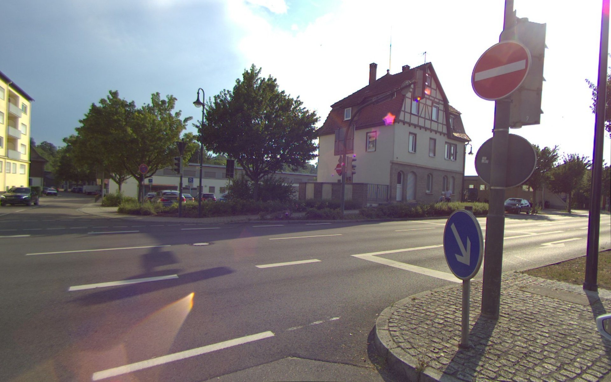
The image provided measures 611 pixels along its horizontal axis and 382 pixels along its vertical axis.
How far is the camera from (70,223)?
12150 mm

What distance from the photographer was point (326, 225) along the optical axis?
1402cm

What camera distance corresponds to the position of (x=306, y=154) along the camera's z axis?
21.1 metres

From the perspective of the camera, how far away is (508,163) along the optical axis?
11.7 ft

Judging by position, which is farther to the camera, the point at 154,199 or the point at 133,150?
the point at 154,199

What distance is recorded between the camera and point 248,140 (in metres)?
17.6

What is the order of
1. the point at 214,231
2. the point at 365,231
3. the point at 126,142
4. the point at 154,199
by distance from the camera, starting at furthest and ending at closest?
the point at 126,142
the point at 154,199
the point at 365,231
the point at 214,231

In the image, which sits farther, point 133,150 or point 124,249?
point 133,150

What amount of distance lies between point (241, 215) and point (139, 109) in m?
10.7

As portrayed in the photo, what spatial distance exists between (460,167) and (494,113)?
3006cm

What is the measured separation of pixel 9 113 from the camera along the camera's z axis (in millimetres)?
40231

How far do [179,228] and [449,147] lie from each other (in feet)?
85.7

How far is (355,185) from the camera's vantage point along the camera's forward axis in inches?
889

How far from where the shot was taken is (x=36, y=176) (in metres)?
62.2

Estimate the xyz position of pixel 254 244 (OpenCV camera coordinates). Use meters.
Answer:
(-1.48, 1.37, 8.72)

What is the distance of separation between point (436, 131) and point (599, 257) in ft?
72.4

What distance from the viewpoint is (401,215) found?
1954cm

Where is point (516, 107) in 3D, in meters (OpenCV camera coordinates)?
(2.37, -0.93, 3.56)

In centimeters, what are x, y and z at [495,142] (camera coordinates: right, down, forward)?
(208, -54, 347)

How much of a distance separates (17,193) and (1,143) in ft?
50.4

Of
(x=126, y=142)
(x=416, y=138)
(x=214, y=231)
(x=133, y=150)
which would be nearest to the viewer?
(x=214, y=231)

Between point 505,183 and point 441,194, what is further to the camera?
point 441,194

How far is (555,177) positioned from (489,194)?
47606 mm
